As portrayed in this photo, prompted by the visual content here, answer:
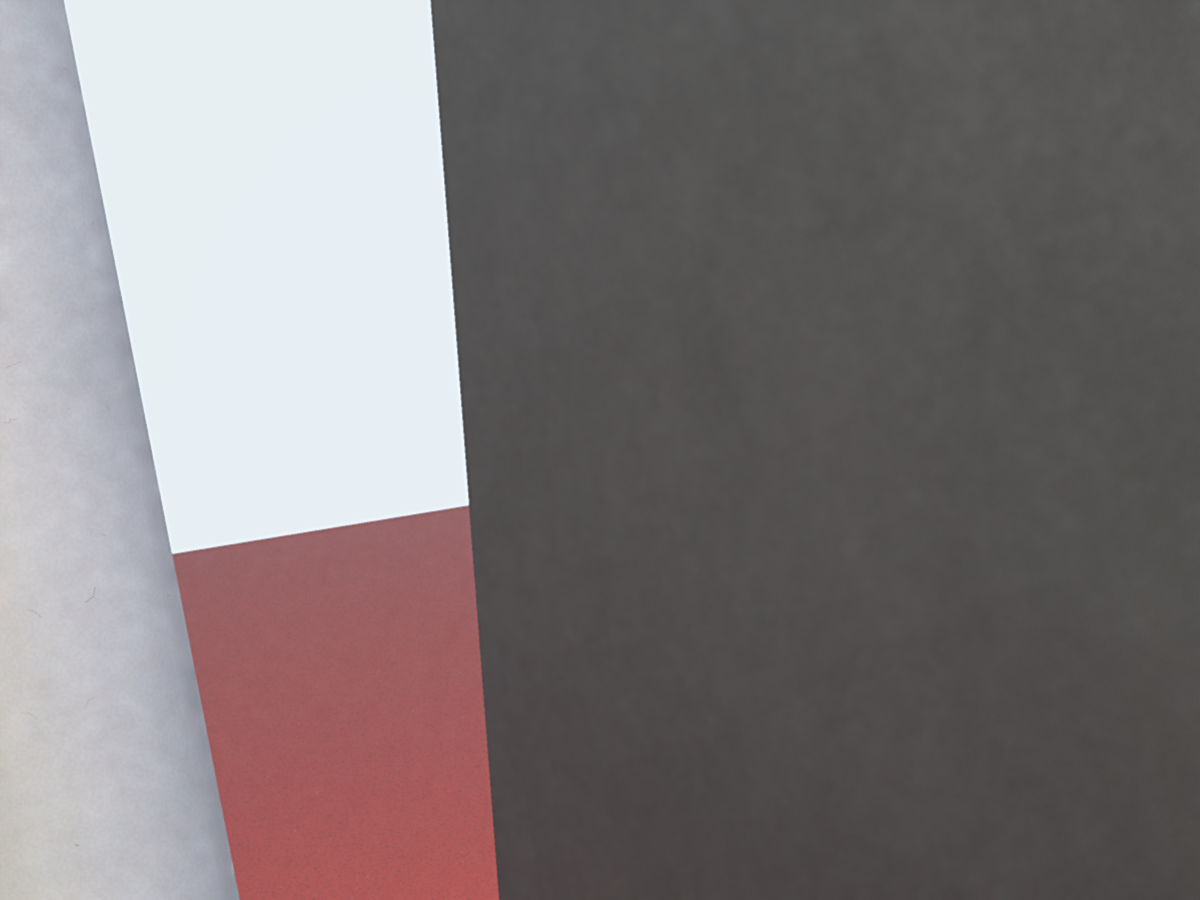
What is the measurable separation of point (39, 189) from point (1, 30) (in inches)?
1.24

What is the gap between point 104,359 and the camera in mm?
363

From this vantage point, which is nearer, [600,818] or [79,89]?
[79,89]

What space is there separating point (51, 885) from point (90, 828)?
0.045ft

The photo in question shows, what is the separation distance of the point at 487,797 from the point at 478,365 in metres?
2.264

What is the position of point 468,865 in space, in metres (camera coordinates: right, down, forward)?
(-0.209, 0.660, 2.812)

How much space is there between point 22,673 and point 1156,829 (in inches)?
13.11

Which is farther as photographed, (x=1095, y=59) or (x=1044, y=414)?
(x=1044, y=414)

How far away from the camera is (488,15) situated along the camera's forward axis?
85.9 cm

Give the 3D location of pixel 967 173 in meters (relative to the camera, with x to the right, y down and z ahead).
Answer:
(0.116, -0.087, 0.557)

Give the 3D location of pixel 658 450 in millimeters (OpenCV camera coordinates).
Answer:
(25, 0, 765)

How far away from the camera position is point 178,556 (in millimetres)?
5072

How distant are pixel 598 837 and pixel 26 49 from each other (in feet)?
1.971

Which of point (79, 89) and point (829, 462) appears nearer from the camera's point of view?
point (79, 89)

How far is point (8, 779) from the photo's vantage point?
0.355m

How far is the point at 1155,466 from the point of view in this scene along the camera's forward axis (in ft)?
1.645

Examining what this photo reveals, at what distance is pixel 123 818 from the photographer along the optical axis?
0.359 m

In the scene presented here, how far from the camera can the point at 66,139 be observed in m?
0.360

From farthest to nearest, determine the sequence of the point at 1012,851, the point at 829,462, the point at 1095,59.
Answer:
the point at 829,462
the point at 1012,851
the point at 1095,59

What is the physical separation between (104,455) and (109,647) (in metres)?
0.039

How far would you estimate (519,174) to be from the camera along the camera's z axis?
2.796 ft

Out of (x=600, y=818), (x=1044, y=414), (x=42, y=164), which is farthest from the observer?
(x=600, y=818)

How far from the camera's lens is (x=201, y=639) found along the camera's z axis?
13.782 feet
